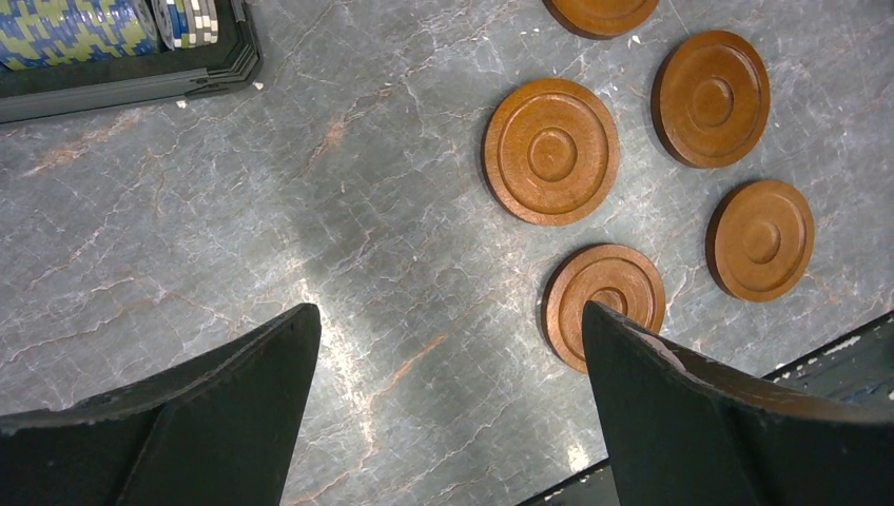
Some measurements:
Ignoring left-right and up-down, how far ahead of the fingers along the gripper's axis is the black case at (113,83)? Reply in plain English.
The axial distance from the jaws to the black case is 0.14 metres.

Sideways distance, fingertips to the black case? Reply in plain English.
Laterally, the black case lies away from the gripper tips by 0.18 metres to the left.

